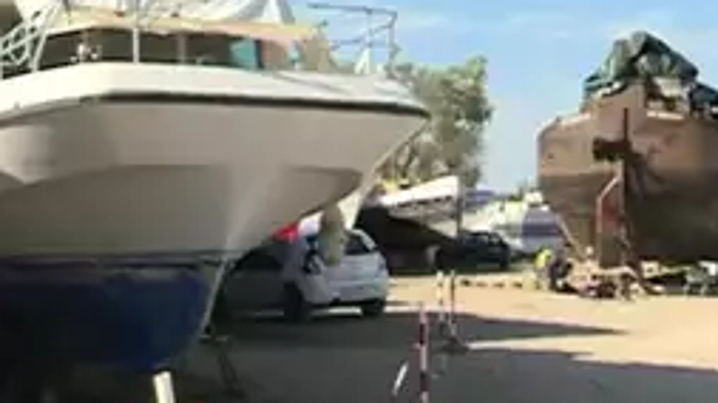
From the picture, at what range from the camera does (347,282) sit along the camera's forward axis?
22.1 m

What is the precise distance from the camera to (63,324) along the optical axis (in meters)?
10.3

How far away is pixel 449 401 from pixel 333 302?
9.52 metres

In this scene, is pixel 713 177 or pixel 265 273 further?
pixel 713 177

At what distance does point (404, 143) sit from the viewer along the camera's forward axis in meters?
10.7

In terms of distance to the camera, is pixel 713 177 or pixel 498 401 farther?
pixel 713 177

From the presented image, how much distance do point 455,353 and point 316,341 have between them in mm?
2649

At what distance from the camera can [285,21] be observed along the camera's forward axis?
10.5m

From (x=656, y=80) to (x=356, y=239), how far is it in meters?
11.1

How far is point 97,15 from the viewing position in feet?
31.2

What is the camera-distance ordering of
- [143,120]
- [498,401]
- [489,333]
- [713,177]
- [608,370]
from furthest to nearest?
[713,177] → [489,333] → [608,370] → [498,401] → [143,120]

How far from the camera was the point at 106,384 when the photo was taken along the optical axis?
513 inches

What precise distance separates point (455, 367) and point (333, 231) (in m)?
3.05

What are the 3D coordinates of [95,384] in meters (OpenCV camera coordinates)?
(-2.20, 1.53, 12.93)

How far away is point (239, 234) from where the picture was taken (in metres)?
9.83

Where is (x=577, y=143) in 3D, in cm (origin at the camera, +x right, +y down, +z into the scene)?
(427, -114, 3102)

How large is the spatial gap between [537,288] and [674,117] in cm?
416

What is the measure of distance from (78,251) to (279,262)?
1221 cm

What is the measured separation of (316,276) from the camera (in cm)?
2156

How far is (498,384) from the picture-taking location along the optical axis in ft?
45.6

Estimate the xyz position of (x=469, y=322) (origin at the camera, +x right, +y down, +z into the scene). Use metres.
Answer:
(1.49, 1.63, 21.25)

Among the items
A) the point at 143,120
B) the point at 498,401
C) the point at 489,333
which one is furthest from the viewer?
the point at 489,333

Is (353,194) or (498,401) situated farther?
(498,401)
